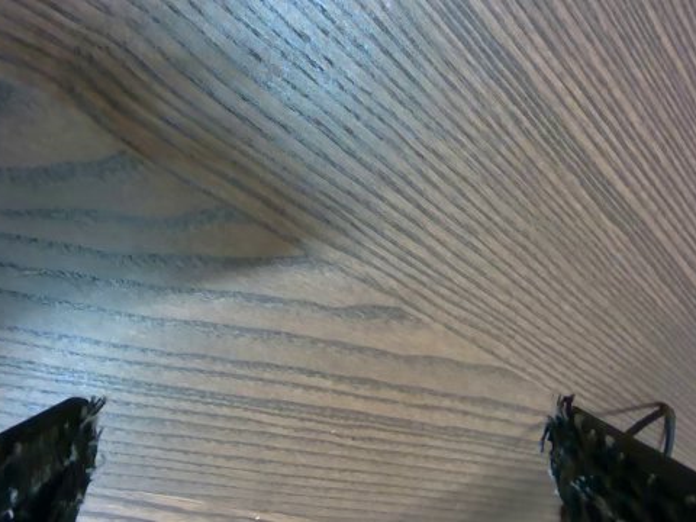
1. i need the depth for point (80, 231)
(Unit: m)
0.129 metres
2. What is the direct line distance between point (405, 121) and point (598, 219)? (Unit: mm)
112 millimetres
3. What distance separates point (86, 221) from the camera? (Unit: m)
0.128 metres
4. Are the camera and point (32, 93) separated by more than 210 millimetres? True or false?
False
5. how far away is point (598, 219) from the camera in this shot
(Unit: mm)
211 millimetres
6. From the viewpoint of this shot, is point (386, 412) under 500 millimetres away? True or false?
True
